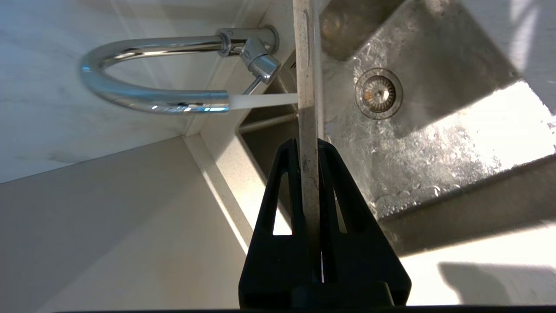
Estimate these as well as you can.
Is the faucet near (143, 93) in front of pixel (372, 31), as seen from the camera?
Yes.
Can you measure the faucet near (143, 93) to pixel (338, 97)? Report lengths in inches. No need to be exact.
Roughly 24in in a straight line.
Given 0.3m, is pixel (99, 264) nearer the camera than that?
No.
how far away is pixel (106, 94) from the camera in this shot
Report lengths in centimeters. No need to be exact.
Depth: 28cm.
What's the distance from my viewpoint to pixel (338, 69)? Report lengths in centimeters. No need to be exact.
75cm.
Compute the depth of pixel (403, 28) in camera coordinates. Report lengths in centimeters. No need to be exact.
It's about 61cm away.
